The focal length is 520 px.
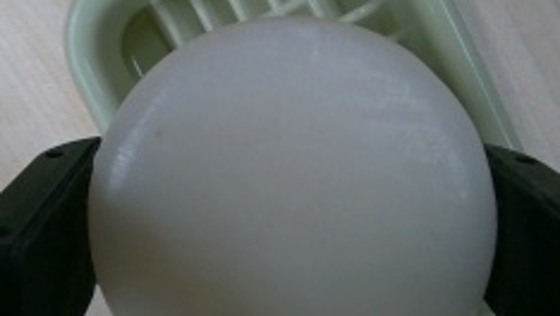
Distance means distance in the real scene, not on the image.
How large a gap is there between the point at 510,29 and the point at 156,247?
0.383 feet

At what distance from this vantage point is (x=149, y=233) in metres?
0.08

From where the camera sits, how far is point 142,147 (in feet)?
0.25

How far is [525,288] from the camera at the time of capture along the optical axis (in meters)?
0.08

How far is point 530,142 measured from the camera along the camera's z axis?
15.3 cm

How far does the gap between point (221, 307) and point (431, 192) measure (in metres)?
0.04

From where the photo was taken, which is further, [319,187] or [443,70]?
[443,70]

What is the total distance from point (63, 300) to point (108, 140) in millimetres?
25

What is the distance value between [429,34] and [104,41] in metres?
0.07

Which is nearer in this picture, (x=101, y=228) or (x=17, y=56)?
(x=101, y=228)

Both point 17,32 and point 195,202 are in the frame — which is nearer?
point 195,202

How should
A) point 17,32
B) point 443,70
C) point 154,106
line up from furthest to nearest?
point 17,32 > point 443,70 > point 154,106

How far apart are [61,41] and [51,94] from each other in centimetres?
1.6

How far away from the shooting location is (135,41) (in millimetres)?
126

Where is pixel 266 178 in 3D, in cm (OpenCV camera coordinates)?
(-0.2, 0.3, 7.7)

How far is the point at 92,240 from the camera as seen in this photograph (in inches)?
3.24

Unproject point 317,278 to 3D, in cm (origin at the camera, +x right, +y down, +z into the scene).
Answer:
(0.5, 1.8, 7.9)

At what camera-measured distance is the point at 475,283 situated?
8.5 centimetres

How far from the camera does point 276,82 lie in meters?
0.07

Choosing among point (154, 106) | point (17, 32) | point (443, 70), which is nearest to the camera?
point (154, 106)

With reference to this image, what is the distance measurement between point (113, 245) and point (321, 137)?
0.04m

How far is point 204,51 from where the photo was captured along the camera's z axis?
0.08 m

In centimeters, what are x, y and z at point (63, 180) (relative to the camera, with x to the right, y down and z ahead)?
(-3.4, 0.4, 7.8)
